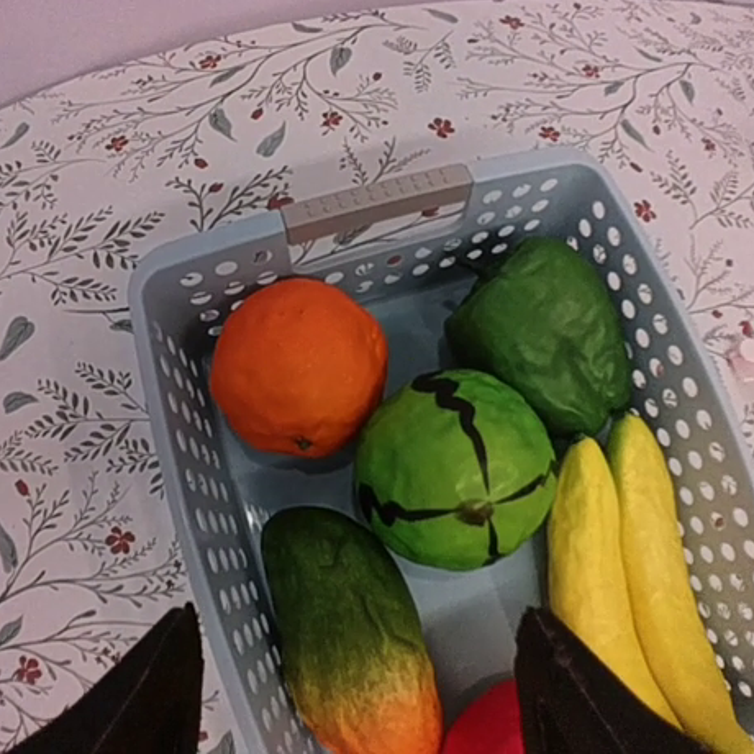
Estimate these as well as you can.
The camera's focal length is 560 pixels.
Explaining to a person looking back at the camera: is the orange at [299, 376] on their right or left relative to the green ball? right
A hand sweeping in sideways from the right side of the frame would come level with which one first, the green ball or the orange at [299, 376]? the green ball
